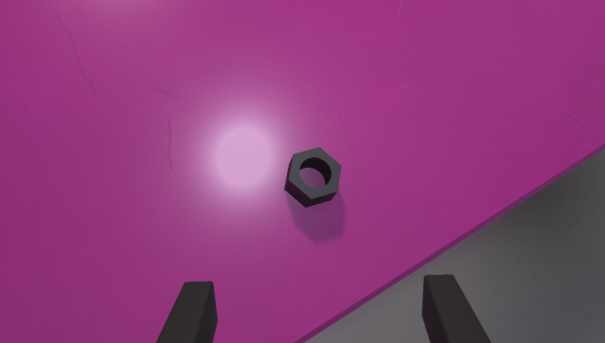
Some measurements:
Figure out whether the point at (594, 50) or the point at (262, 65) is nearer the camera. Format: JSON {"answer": "point at (262, 65)"}
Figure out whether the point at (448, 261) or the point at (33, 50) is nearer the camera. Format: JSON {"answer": "point at (33, 50)"}
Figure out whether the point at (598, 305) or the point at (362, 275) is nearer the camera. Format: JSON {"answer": "point at (362, 275)"}
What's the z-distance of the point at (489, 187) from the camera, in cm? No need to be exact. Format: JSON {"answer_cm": 23}
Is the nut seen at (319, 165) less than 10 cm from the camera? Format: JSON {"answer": false}
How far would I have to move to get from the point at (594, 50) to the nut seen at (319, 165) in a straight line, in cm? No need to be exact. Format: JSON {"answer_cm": 17}
